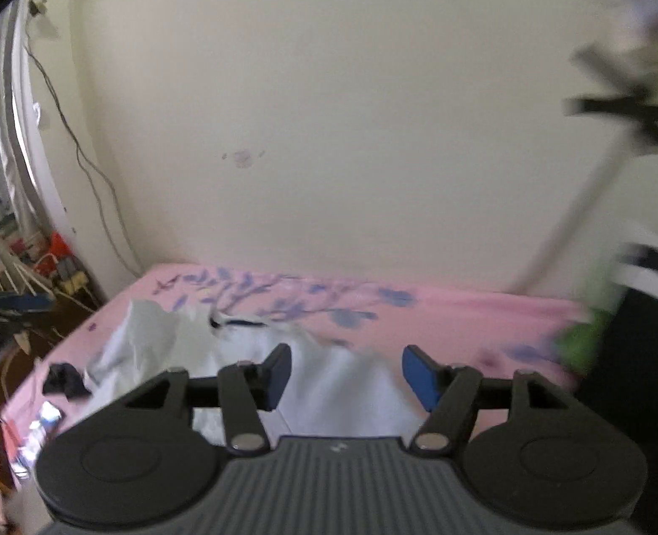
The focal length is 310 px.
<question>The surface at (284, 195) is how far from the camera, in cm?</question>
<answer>approximately 41.1 centimeters</answer>
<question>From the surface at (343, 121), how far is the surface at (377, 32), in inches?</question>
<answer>approximately 4.2 inches</answer>
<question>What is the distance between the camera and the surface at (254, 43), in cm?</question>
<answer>approximately 29.9 centimeters</answer>
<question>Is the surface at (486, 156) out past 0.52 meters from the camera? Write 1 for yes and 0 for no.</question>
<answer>0</answer>
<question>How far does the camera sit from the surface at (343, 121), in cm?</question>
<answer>approximately 31.2 centimeters</answer>
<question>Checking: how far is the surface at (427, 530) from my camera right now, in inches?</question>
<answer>approximately 1.3 inches</answer>
